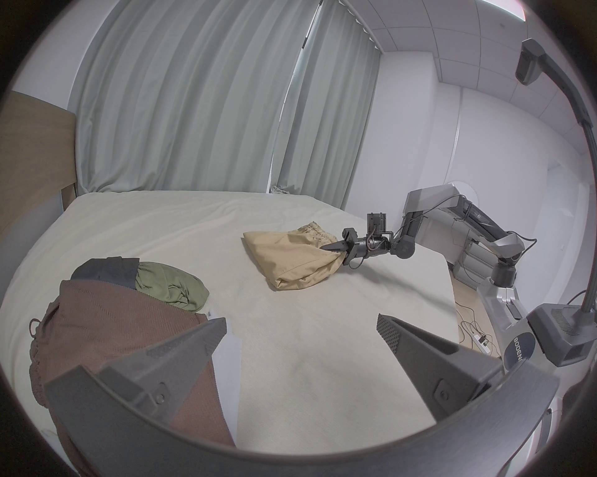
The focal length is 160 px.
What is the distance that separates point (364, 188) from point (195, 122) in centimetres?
208.4

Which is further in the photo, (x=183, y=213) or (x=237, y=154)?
(x=237, y=154)

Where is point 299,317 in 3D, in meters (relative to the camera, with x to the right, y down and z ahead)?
(0.002, 0.145, 0.279)

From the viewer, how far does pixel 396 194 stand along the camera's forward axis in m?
1.938

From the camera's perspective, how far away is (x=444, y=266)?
72.5 cm

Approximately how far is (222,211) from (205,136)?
653 millimetres

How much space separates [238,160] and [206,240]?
93.7 centimetres

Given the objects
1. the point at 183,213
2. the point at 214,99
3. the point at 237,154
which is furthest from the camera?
the point at 237,154

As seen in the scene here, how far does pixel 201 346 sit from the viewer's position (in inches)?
2.56

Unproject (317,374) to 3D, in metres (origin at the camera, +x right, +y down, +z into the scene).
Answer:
(0.027, 0.192, 0.185)

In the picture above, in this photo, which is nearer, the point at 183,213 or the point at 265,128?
the point at 183,213

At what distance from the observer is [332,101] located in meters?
1.354

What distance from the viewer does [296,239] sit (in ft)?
1.556

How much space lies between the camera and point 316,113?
1301 millimetres

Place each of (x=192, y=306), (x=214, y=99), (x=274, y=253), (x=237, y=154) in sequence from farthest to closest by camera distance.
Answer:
1. (x=237, y=154)
2. (x=214, y=99)
3. (x=274, y=253)
4. (x=192, y=306)

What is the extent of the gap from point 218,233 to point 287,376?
1.478 feet

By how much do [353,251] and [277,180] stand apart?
1249 mm

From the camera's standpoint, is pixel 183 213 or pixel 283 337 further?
pixel 183 213

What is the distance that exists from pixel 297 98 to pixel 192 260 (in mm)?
1496

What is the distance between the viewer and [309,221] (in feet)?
2.770

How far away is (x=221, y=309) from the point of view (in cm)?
25.0

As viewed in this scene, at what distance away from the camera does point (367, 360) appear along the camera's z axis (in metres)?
0.215

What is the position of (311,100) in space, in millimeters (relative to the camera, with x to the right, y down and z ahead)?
(115, -1258, 1185)
